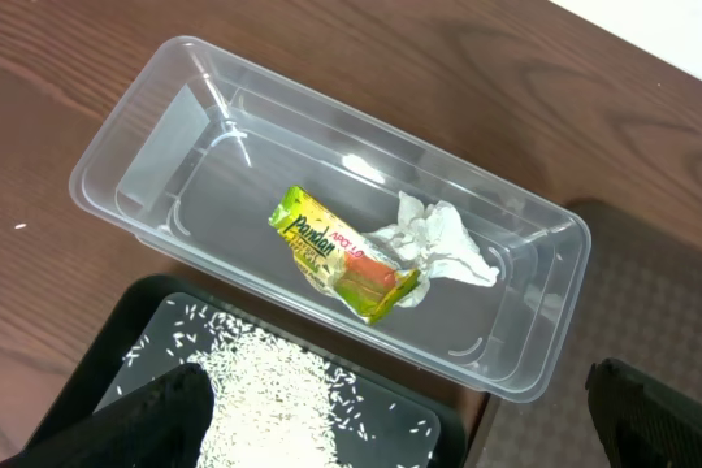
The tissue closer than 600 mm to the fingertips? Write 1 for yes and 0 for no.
1
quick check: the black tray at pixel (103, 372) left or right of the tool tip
left
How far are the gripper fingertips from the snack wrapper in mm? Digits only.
243
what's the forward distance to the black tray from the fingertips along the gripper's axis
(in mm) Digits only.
161
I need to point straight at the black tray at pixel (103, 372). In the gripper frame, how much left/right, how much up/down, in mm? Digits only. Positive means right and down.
[-217, 155]
